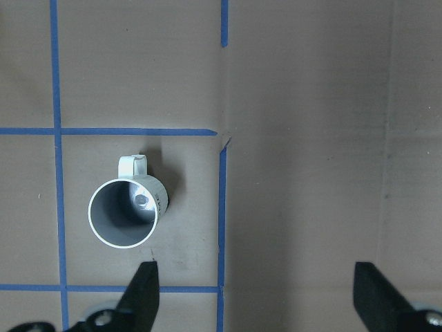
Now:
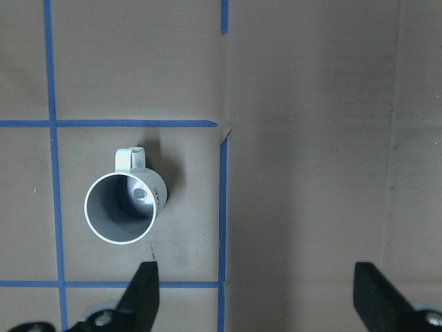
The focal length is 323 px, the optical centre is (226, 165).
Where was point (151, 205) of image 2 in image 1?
[152, 211]
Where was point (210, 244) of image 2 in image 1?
[209, 249]
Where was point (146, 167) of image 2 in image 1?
[148, 173]
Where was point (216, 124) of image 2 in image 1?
[216, 133]
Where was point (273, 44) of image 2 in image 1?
[271, 57]
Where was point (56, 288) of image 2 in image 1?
[58, 292]
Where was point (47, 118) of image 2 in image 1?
[52, 126]
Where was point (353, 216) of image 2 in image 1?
[348, 223]
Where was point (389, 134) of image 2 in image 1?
[383, 143]
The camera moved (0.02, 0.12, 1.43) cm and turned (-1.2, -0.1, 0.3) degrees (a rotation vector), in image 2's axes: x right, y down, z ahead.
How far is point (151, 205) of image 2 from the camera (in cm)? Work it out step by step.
In image 1: (152, 211)
Lens distortion: small
With the camera's turn undone = (152, 211) rotated by (1.2, 0.1, -0.3) degrees = (153, 204)
Parallax in x = 153 - 151 = 2 px, too small to triangulate
Depth by eye ~ 46.9 cm
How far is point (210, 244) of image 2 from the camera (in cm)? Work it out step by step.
In image 1: (209, 249)
Lens distortion: small
With the camera's turn undone = (209, 249) rotated by (1.2, 0.1, -0.3) degrees = (210, 242)
Parallax in y = 242 - 244 = -2 px, too small to triangulate
Depth by eye ~ 48.0 cm
